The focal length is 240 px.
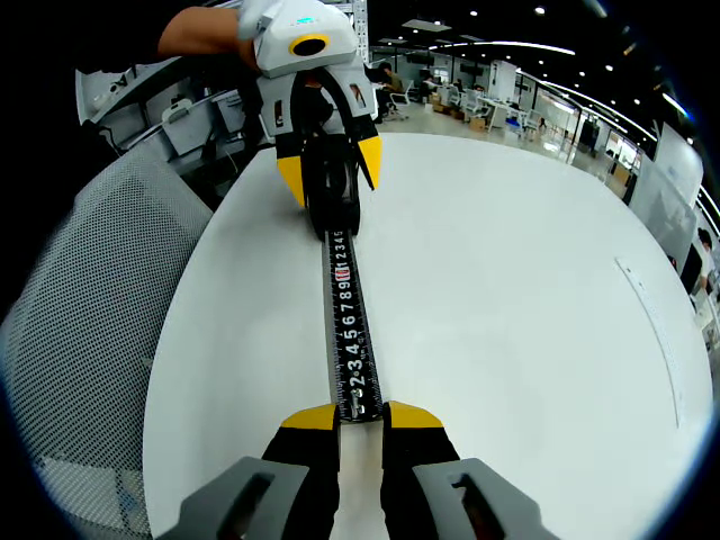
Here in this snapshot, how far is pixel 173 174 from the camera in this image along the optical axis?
225mm

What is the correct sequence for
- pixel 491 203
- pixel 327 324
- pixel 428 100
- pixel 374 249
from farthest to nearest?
pixel 428 100, pixel 491 203, pixel 374 249, pixel 327 324

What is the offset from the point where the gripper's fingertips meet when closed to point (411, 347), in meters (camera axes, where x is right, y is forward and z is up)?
(0.028, 0.024, 0.022)

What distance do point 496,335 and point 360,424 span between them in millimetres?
112

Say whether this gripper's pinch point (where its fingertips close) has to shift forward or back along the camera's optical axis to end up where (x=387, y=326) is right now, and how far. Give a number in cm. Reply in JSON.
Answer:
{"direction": "forward", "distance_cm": 3.4}

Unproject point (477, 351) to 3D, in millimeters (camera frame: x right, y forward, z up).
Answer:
(78, 144, -44)

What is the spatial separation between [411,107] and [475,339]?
17.074ft

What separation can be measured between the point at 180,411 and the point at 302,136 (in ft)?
0.784

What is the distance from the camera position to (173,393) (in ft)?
0.404

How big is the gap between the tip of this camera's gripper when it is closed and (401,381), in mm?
22

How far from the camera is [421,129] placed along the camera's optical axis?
109.81 inches

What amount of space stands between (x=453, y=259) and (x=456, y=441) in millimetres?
147

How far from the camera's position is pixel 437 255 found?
0.659ft

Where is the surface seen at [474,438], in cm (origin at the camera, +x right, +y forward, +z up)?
(6.6, 10.9, -9.0)

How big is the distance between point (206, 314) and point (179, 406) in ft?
0.266

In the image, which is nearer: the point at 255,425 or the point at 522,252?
the point at 255,425

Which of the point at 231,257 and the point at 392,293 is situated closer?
the point at 392,293

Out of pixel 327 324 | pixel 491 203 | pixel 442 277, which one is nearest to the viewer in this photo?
pixel 327 324

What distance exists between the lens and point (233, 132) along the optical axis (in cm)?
90.2

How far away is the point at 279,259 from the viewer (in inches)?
8.05

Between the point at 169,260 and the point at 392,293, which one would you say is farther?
the point at 169,260

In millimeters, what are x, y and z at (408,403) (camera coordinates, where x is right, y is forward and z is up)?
(27, 126, -69)

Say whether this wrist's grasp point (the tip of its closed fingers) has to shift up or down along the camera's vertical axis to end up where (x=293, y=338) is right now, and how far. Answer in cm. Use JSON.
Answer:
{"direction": "up", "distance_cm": 2.6}

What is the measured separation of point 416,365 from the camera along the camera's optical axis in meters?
0.141

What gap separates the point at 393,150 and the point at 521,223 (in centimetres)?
25.8

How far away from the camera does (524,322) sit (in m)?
0.155

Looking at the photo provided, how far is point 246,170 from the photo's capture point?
36.2 centimetres
